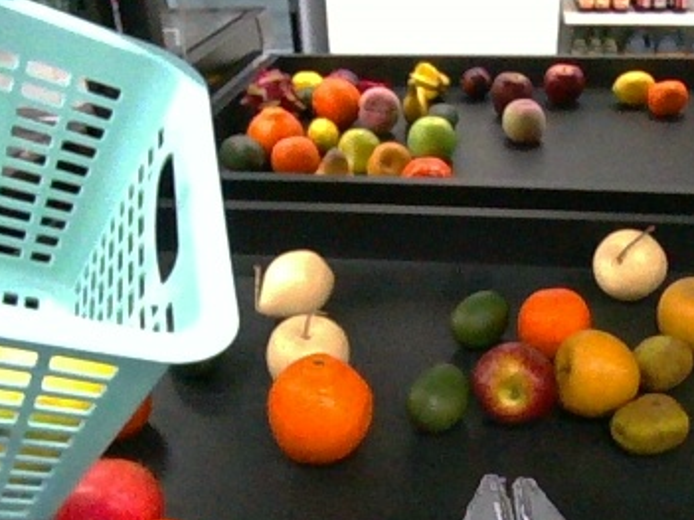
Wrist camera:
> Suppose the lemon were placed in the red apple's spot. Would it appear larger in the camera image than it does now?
yes
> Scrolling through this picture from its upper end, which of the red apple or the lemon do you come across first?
the lemon
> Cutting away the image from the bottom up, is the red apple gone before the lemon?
yes
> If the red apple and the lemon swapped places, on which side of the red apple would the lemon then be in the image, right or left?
left
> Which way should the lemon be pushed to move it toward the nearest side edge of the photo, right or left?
right
